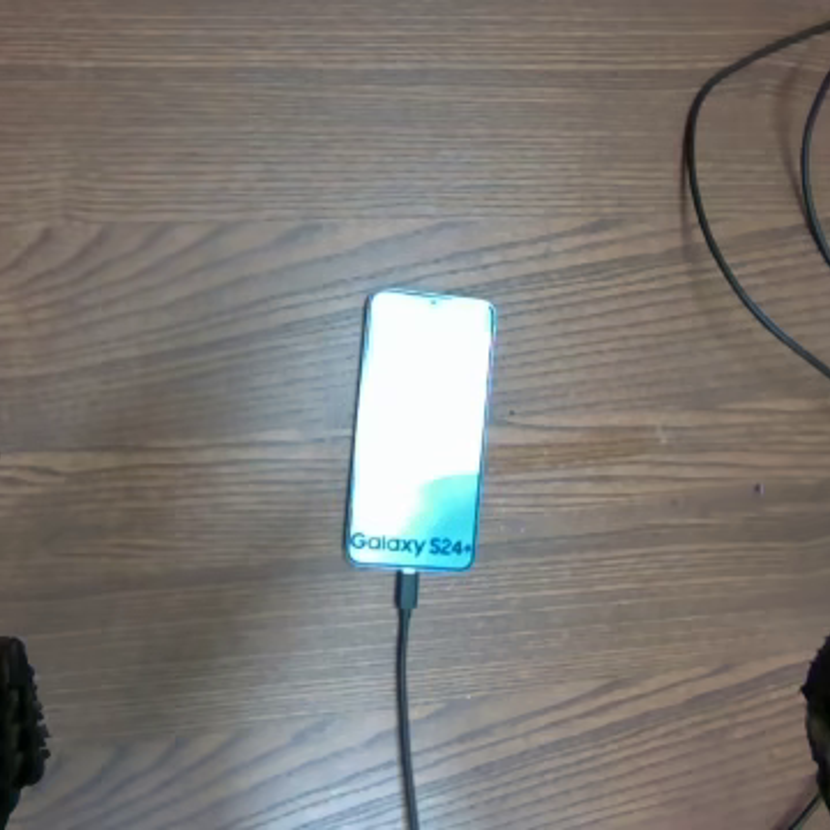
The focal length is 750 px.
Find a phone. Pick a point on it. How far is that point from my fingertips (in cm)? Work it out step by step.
Where the fingertips would meet: at (390, 681), depth ≈ 9.5 cm
Phone: at (429, 330), depth ≈ 43.5 cm
Forward = object depth - fingertip depth = 43.5 - 9.5 = 34.0 cm
Right of the fingertips ≈ 1.9 cm
Down from the fingertips ≈ -8.3 cm
Total distance = √(forward² + right² + down²) = √(34.0² + 1.9² + (-8.3)²) = 35.0 cm
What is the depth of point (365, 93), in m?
0.442
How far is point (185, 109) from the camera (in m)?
0.423
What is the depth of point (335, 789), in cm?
42.5
